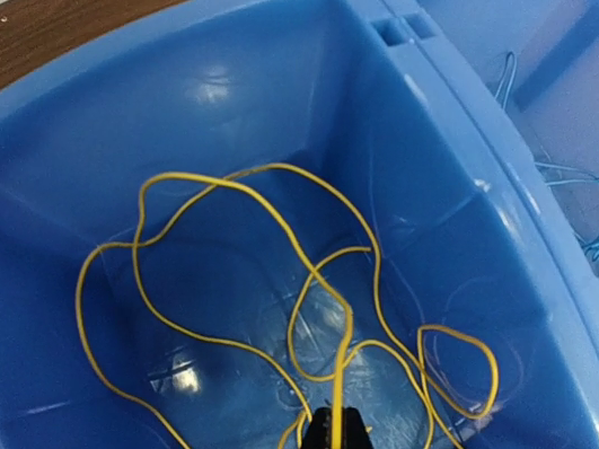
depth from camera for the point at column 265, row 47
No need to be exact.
about 12 cm

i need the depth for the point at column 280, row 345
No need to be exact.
about 18 cm

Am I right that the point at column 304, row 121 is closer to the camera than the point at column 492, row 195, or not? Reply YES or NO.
NO

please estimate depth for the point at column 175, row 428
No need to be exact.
about 16 cm

